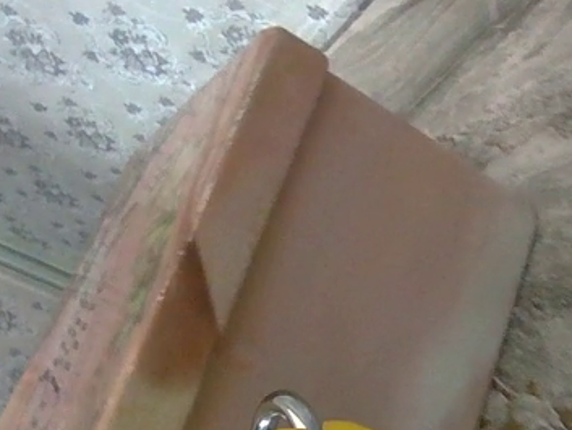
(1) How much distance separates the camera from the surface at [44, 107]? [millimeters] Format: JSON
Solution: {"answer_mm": 513}
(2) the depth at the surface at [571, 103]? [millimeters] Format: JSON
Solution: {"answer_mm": 177}
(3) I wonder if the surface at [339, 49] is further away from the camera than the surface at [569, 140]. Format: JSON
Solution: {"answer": true}
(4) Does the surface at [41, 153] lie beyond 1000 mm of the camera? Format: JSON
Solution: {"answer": false}
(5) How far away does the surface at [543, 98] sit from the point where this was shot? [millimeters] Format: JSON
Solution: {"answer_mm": 190}
